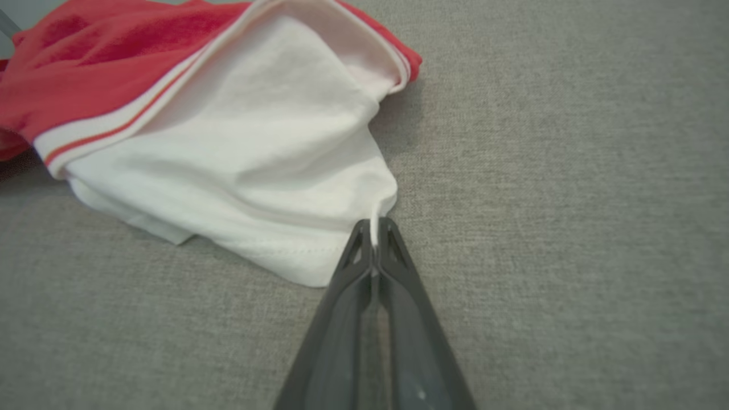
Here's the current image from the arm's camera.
closest to cam between the surface at column 197, row 39 and the surface at column 601, row 355?
the surface at column 601, row 355

In this picture, how far from the camera is the surface at column 485, row 173?
10.4 centimetres

I want to know how far the surface at column 230, row 229 is from the camera.
9.5 centimetres

What is the direct line distance between the surface at column 197, row 39 and the surface at column 601, row 355?
19.6 centimetres

The surface at column 212, row 220 and the surface at column 485, row 173: distance?
9.8 centimetres

please estimate depth for the surface at column 212, row 220
9.4 centimetres

From the surface at column 335, row 220, how far is the surface at column 325, row 176?
1.7 centimetres

So how far away from us is the surface at column 335, row 220 in this picture?
9.7 centimetres

